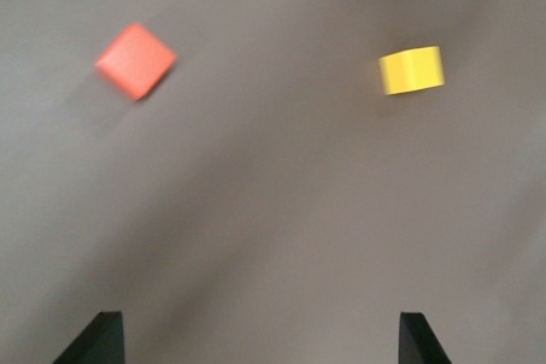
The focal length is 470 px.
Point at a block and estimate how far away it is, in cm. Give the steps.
Pixel: (135, 62)
Edge pixels: (116, 85), (155, 37)
Size in the image = √((155 − 116)² + (85 − 37)²) = 62 px
Real size ≈ 5.7 cm
Depth = focal length × real size / size in the image = 470 × 5.7 / 62 = 43.2 cm
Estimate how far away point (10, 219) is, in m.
0.424
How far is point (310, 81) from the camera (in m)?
0.557
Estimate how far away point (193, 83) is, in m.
0.497
